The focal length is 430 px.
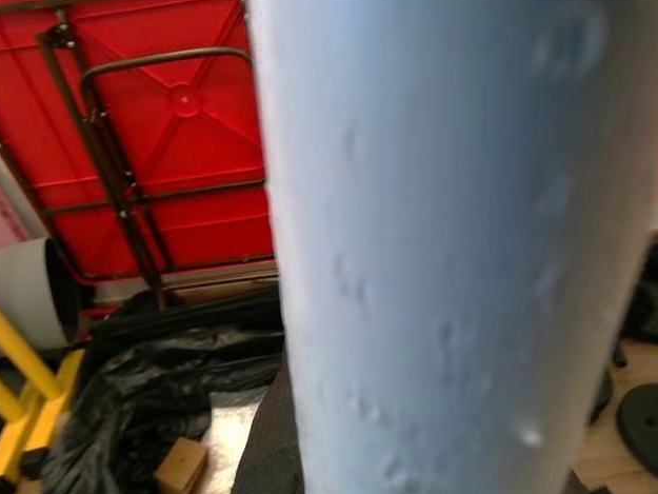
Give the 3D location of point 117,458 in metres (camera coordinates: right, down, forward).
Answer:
(-0.348, 0.347, 0.703)

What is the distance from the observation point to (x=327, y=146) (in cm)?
6.4

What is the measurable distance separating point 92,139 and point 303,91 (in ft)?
3.097

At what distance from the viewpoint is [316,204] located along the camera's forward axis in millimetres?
66

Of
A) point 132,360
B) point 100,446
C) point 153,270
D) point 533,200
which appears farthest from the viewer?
point 153,270

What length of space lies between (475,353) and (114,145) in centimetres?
100.8

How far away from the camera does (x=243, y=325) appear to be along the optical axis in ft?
2.786

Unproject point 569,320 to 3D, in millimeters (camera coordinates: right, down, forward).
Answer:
(37, 11, 66)

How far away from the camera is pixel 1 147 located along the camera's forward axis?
0.911 metres

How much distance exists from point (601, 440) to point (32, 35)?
1.372 m

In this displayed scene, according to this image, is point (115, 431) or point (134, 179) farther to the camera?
point (134, 179)

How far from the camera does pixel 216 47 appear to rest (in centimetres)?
81.5

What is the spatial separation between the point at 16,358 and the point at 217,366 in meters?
0.487

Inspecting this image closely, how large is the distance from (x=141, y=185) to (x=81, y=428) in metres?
0.514

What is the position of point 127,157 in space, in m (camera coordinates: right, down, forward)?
(-0.447, -0.199, 0.942)

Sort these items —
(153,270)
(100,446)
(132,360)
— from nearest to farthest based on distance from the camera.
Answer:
1. (100,446)
2. (132,360)
3. (153,270)

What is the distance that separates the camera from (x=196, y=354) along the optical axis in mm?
828

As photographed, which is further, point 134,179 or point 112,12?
point 134,179

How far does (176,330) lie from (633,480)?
91.5 cm

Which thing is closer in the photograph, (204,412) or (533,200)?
(533,200)

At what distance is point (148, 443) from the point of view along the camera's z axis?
2.607ft

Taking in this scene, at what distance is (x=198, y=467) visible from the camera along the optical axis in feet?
2.435

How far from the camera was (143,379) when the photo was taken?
82.7cm
